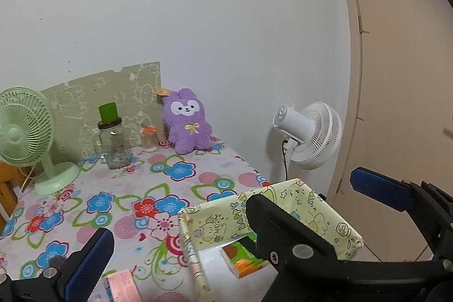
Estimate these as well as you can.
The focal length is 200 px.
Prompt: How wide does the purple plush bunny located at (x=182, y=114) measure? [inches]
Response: 4.6 in

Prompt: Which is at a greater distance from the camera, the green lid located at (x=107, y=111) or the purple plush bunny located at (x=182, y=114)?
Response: The purple plush bunny

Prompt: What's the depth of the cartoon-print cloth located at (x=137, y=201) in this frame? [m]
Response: 0.436 m

